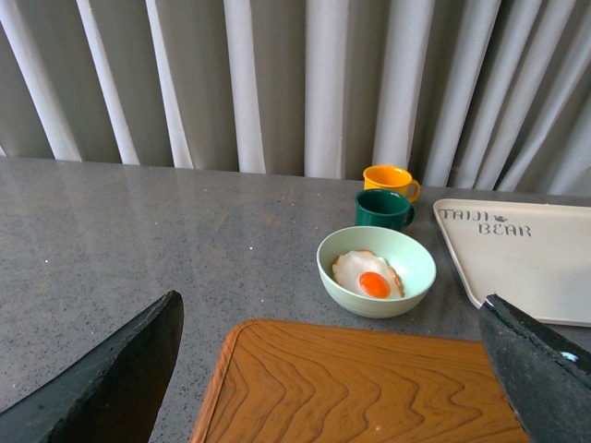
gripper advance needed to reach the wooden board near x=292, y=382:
5.2in
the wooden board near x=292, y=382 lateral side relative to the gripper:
left
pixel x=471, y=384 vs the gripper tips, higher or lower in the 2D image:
lower
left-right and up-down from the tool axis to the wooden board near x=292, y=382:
left by 0.4in / down by 8.2in
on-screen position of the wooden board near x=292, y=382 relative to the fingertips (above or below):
below
